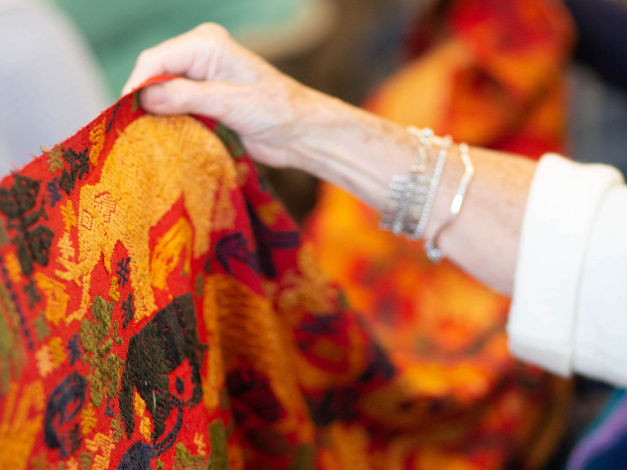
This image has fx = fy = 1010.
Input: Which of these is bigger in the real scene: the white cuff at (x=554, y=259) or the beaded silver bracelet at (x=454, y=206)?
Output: The white cuff
